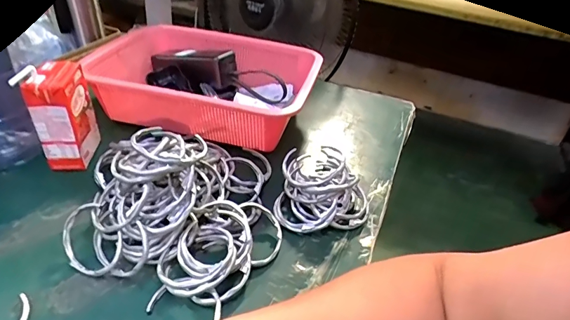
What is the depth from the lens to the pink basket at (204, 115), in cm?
57.3
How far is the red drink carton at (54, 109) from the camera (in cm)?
45.3
